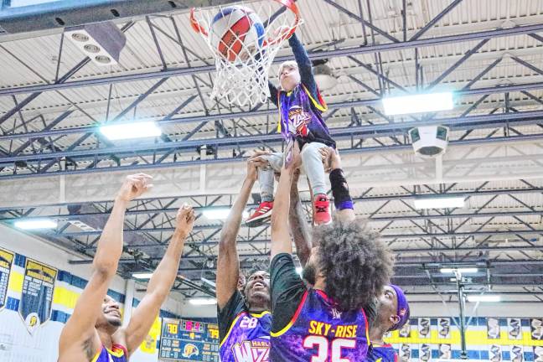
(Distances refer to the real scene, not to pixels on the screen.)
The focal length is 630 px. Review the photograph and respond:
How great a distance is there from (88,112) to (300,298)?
43.1 ft

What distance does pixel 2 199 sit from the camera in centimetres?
1653

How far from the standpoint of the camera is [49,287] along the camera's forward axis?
2086 cm

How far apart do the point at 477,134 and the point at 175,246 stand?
12.2 m

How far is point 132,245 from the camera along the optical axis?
70.9 ft

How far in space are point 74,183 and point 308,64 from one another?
12647 mm

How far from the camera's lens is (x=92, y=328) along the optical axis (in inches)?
127

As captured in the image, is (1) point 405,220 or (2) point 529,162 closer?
(2) point 529,162

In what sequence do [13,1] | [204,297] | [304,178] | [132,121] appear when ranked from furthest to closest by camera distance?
1. [204,297]
2. [304,178]
3. [132,121]
4. [13,1]

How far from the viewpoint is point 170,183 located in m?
15.5

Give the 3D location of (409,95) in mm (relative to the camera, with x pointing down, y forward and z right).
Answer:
(-1432, 10539, 2298)

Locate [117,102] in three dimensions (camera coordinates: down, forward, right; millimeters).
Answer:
(-1789, 14438, -3511)

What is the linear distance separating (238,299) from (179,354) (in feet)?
63.6

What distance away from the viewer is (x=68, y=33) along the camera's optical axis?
9234mm

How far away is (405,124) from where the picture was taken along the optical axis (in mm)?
12344

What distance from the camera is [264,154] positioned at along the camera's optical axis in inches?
170

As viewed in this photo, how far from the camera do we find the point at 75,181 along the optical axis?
16.1m

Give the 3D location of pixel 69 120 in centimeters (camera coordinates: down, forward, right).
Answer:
(-146, 1523, -486)

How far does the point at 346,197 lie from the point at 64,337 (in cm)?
176

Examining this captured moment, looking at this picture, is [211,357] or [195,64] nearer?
[195,64]

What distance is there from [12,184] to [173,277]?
13.9 m

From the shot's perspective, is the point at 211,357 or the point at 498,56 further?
the point at 211,357

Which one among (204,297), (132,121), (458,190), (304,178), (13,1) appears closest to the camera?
(13,1)
